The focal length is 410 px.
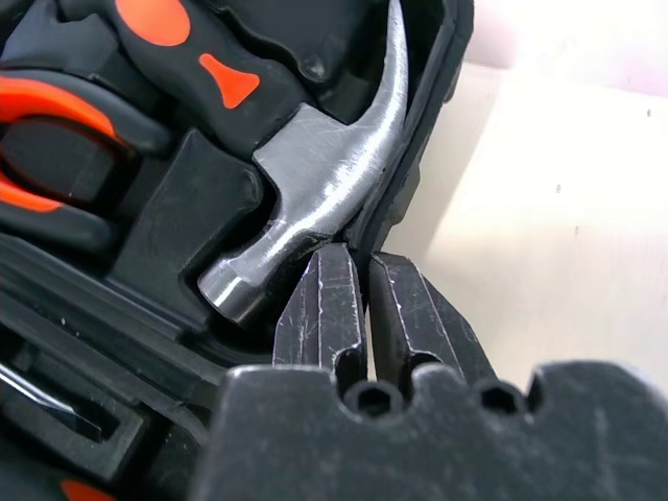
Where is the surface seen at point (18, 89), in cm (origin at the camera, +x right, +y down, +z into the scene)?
(-8.3, -4.3, 10.9)

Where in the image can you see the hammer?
(325, 177)

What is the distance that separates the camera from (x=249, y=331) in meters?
0.101

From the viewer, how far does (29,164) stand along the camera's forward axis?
114 mm

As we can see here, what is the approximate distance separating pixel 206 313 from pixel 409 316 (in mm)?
49

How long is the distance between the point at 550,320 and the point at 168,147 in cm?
12.5

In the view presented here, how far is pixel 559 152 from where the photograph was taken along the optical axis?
138mm

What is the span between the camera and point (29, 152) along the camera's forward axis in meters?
0.114

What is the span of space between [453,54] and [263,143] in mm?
55

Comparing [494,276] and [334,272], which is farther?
[494,276]

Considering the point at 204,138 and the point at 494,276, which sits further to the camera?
the point at 494,276

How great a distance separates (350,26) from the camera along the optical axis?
11.3 centimetres

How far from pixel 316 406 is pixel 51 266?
0.283 feet

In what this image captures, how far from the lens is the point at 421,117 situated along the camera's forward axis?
0.106m

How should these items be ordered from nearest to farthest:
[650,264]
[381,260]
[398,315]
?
[398,315] → [381,260] → [650,264]

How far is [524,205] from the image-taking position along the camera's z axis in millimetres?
138

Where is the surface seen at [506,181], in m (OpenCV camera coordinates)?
(0.061, -0.023, 0.141)

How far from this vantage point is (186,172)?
0.107 metres
